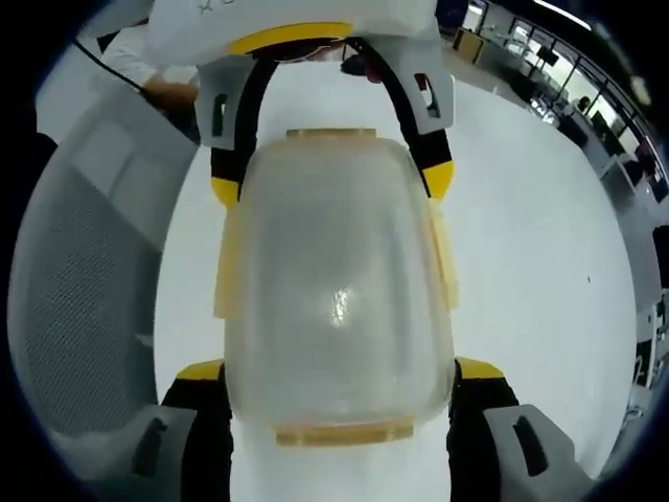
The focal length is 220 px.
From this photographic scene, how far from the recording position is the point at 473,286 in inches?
6.84

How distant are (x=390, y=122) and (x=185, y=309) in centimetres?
31.4

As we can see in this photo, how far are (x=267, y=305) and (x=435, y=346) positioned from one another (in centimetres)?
8.6

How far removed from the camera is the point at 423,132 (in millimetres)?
94

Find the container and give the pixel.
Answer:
[335, 289]

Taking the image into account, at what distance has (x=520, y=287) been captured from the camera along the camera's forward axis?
0.570 feet

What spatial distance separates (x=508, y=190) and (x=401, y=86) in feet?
0.801

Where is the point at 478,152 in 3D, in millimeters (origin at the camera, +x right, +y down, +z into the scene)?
(198, -149, 240)

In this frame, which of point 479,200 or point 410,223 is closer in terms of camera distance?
point 410,223

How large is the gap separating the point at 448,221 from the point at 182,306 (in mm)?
263

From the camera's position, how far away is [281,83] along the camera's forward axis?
0.287 metres

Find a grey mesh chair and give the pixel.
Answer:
(79, 272)

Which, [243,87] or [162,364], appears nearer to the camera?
[243,87]

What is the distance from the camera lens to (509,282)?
17.5 cm

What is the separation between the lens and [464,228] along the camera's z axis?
0.194 m

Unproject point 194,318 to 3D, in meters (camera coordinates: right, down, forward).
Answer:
(-0.123, 0.052, 0.158)

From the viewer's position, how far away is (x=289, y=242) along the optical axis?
0.110 meters

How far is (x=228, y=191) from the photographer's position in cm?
13.1

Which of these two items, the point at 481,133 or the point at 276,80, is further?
the point at 276,80
